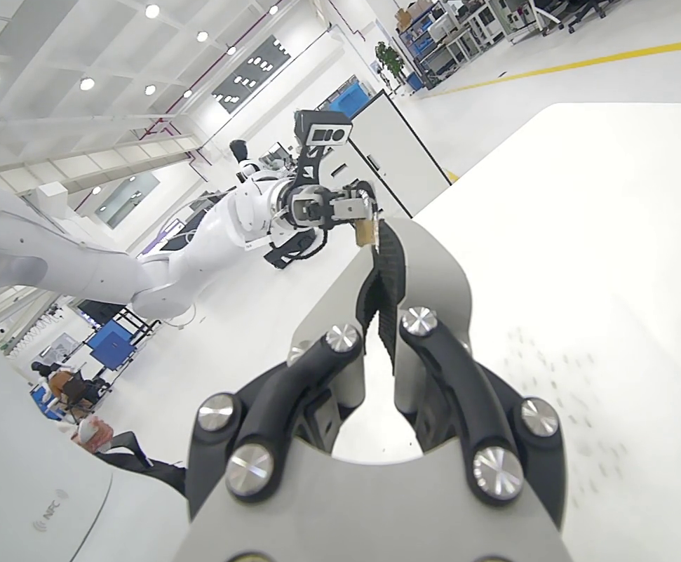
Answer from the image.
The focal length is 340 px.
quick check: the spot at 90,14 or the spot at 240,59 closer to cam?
The spot at 90,14.

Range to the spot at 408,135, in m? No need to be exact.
~2.3m.

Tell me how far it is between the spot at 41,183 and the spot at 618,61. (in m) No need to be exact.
~7.1m.

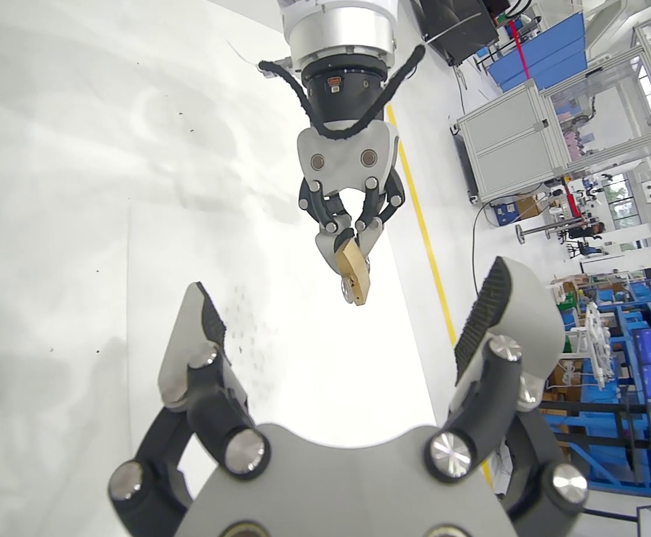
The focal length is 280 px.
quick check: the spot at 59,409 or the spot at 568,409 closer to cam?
The spot at 59,409.

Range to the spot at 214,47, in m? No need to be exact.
~0.4m.

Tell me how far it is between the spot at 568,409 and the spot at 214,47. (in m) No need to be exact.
~2.5m.

